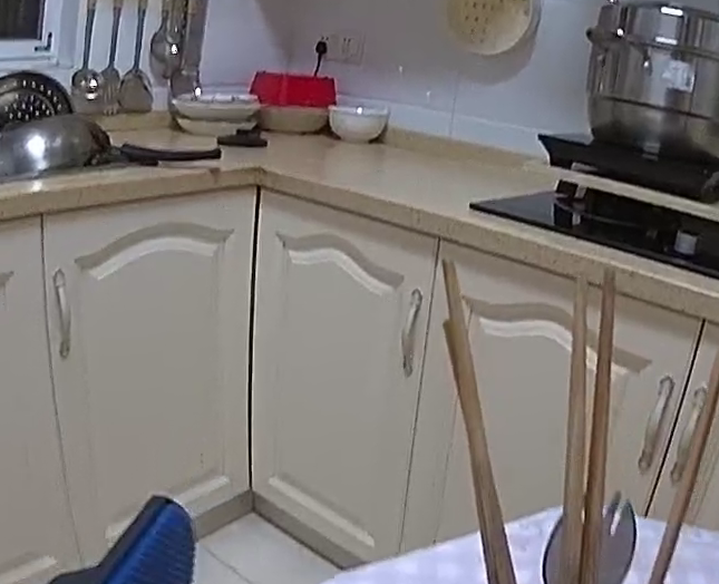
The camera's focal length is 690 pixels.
How much farther away does pixel (x=475, y=135) sit than pixel (x=55, y=169)? -> 54.7 cm
Give me the difference in range between pixel (x=93, y=167) and pixel (x=663, y=502), the first being farther. -> 23.3 cm
How far from the camera would you say pixel (x=678, y=435) is? -> 81.9 cm
please estimate depth for pixel (x=156, y=183) -> 108.6 cm
I want to know how far pixel (x=526, y=383) is from the camera. -> 96.4 cm
Can you estimate how far pixel (x=156, y=183) is from pixel (x=663, y=502)? -> 91.5 cm
What's the length of the vector from pixel (x=55, y=169) to pixel (x=93, y=167)? -> 6.6 cm
how far pixel (x=678, y=435) from pixel (x=475, y=135) -> 97.3 cm
